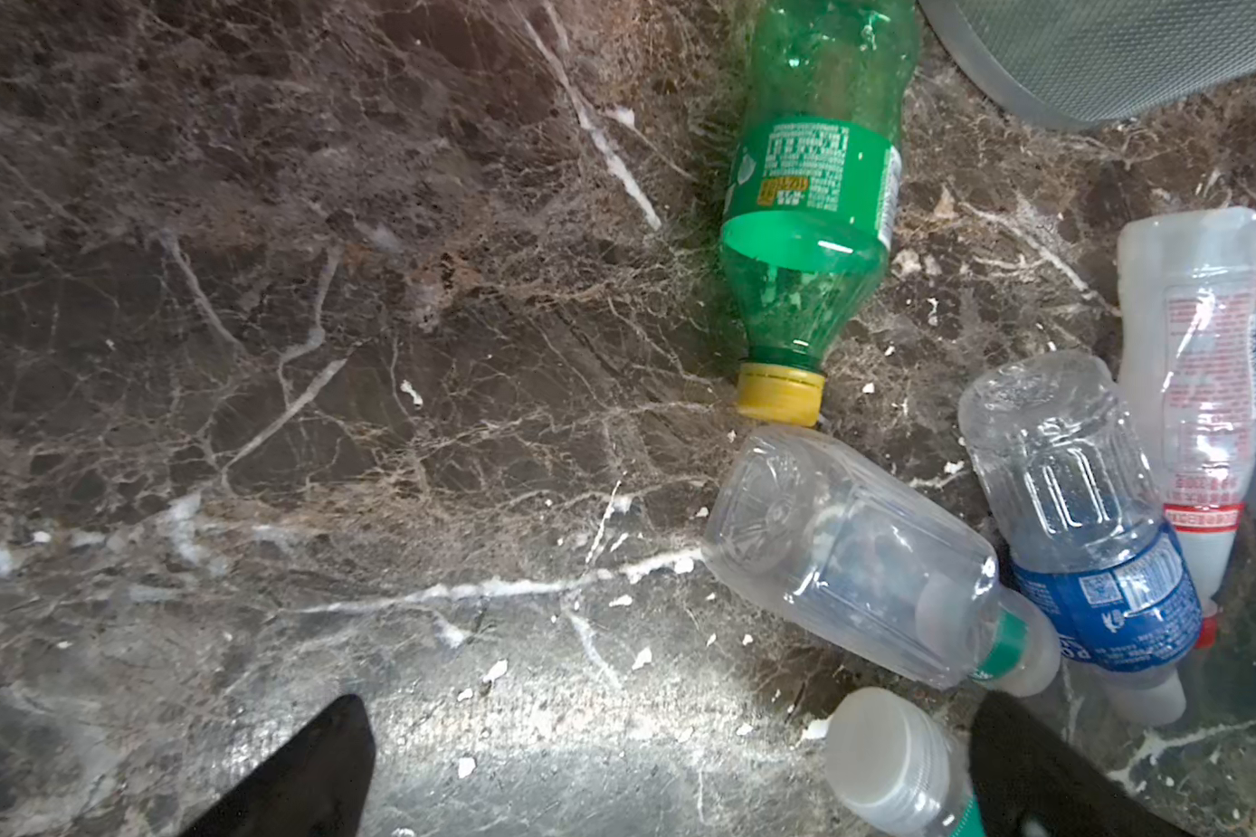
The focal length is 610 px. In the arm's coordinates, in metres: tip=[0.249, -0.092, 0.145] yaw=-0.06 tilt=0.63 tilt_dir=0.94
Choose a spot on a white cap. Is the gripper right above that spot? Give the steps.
White cap: at (891, 752)
Where the gripper would land: (519, 550)
Gap right in the image: about 0.121 m
Gap up in the image: about -0.065 m
Image right, in the arm's axes = (cos(yaw), sin(yaw)) = (cos(-0.06), sin(-0.06)) = (0.998, -0.060)
Image up, in the arm's axes = (-sin(yaw), cos(yaw)) = (0.060, 0.998)
Move = gap right * image right + gap up * image up = 0.121 * (0.998, -0.060) + (-0.065) * (0.060, 0.998) = (0.117, -0.072) m
Goal = tip + move = (0.249, -0.092) + (0.117, -0.072) = (0.366, -0.164) m
Length of the move = sqrt(0.117^2 + (-0.072)^2) = 0.137 m
Lined up (within 0.02 m)? 0.137 >= 0.02, so no
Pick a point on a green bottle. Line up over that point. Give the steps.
Green bottle: at (813, 198)
Where the gripper would land: (519, 550)
Gap right in the image: about 0.082 m
Gap up in the image: about 0.111 m
Image right, in the arm's axes = (cos(yaw), sin(yaw)) = (cos(-0.06), sin(-0.06)) = (0.998, -0.060)
Image up, in the arm's axes = (-sin(yaw), cos(yaw)) = (0.060, 0.998)
Move = gap right * image right + gap up * image up = 0.082 * (0.998, -0.060) + 0.111 * (0.060, 0.998) = (0.088, 0.106) m
Goal = tip + move = (0.249, -0.092) + (0.088, 0.106) = (0.337, 0.014) m
Length of the move = sqrt(0.088^2 + 0.106^2) = 0.138 m
Lined up before moving (within 0.02 m)? 0.138 >= 0.02, so no
